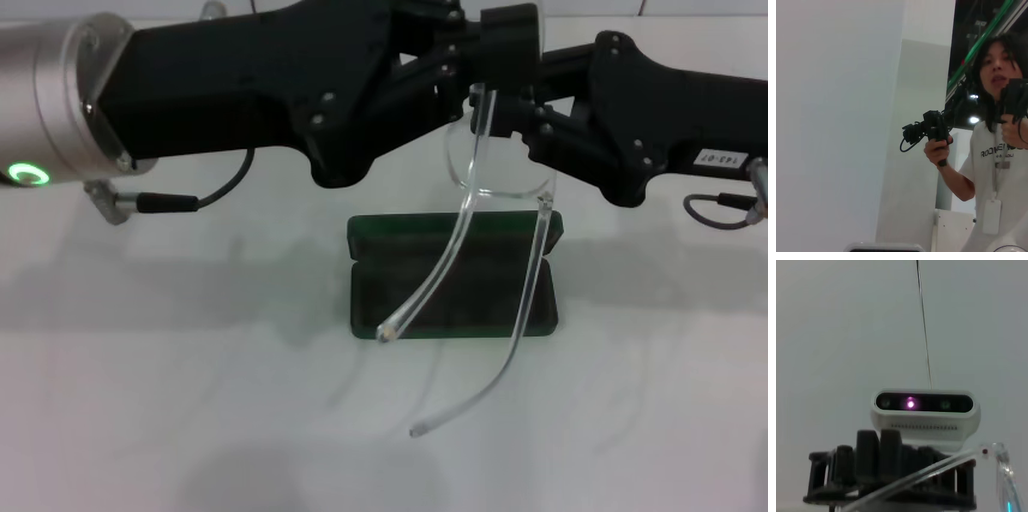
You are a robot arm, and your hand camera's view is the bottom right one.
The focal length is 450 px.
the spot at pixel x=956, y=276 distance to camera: 85.8 centimeters
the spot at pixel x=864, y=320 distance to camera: 84.8 centimeters
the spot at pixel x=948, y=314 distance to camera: 84.8 centimeters
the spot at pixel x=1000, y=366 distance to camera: 83.5 centimeters
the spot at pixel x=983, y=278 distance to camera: 85.8 centimeters
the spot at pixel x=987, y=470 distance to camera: 81.1 centimeters
